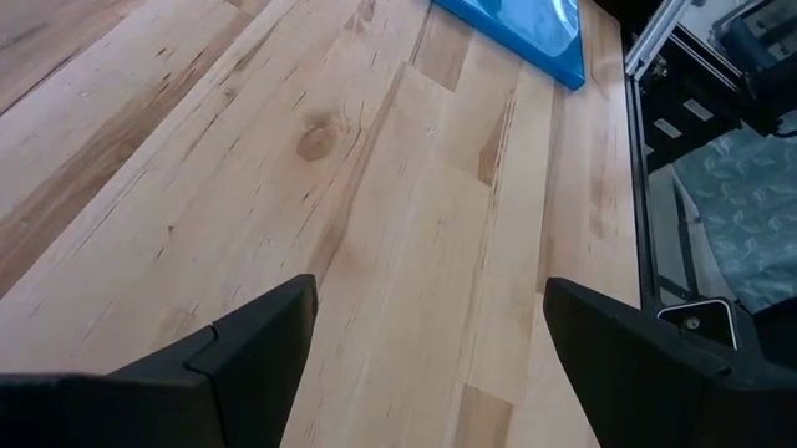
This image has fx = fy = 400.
the blue case located at 532,25 fingertip range: 34.5 centimeters
